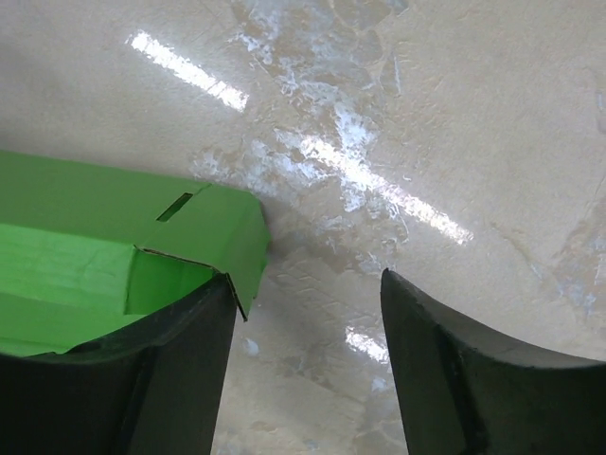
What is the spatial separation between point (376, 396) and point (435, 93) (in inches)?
6.86

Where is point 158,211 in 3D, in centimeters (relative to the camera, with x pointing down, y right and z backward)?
(-0.8, -6.0, -14.6)

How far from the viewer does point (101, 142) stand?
0.642 ft

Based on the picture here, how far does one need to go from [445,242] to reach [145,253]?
15.7 cm

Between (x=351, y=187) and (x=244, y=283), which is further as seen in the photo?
(x=351, y=187)

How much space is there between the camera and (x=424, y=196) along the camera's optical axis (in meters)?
0.205

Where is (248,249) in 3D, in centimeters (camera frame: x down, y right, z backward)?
(0.7, -2.7, -16.0)

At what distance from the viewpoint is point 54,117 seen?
193 millimetres

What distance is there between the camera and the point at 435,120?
201 millimetres

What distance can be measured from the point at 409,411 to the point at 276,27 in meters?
0.186

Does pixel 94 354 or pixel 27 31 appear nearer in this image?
pixel 94 354

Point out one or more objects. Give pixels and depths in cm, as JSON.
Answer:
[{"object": "paper box", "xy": [96, 257], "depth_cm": 11.7}]

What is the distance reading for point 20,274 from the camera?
0.388ft

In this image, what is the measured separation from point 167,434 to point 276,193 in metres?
0.140

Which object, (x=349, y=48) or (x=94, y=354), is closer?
(x=94, y=354)

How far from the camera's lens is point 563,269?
0.213m

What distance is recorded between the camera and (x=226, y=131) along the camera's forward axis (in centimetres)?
19.7

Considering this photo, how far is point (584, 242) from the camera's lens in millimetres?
212
